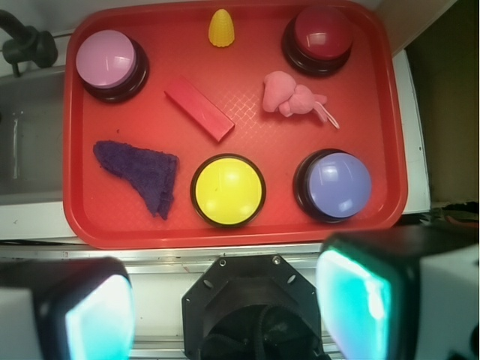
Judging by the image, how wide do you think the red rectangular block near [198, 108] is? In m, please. About 0.029 m across.
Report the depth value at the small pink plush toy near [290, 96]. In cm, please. I'd say 27.6 cm.
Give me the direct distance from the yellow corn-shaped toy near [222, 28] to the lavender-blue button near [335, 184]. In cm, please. That's roughly 23.2 cm.
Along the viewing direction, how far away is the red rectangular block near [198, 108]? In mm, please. Close to 304 mm.
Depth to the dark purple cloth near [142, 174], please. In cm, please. Close to 30.4 cm.
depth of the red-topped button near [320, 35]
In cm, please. It's roughly 28.3 cm from the lens.
